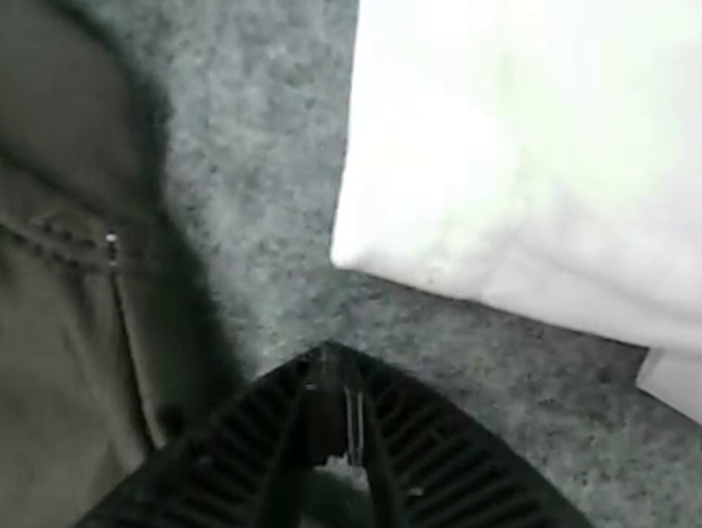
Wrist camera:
measured depth of the small white tag at column 693, row 387 (inches):
4
point column 233, row 59 z-depth (inches):
4
estimated depth of point column 38, row 300 (inches):
4
Distance (point column 600, row 250, point column 38, row 300) (inches):
3
